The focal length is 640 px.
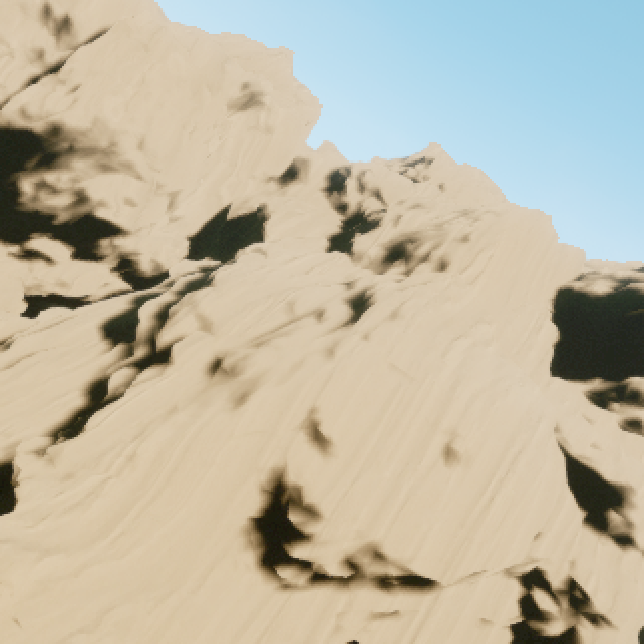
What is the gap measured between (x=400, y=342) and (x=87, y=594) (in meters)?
16.1

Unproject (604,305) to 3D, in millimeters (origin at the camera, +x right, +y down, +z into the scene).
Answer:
(18821, -1194, 42317)

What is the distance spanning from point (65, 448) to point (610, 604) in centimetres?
2593

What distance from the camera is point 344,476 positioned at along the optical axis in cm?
2740

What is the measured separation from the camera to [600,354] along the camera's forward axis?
39780 millimetres

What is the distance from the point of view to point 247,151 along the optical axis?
169ft

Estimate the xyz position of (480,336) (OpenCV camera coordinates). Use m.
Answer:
(8.39, 0.63, 33.83)

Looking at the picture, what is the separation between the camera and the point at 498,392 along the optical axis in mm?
30154

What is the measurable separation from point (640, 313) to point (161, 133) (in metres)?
32.3

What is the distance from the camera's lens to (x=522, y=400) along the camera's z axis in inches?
1200

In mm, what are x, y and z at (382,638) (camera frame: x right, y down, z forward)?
(2524, 12984, 27534)

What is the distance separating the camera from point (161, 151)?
4207 cm

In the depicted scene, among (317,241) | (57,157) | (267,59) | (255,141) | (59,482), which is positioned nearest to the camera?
(59,482)

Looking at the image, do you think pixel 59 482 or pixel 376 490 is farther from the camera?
pixel 376 490

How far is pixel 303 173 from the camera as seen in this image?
176 ft

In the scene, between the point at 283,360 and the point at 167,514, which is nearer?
the point at 167,514

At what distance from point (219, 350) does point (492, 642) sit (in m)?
19.3

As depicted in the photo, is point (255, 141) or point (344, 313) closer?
point (344, 313)

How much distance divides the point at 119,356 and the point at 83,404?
369 centimetres

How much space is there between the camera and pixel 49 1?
35414 mm

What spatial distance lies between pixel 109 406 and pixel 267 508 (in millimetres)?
8259

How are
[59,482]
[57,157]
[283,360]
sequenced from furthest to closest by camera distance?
[57,157], [283,360], [59,482]

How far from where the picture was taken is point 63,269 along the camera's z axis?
150 ft
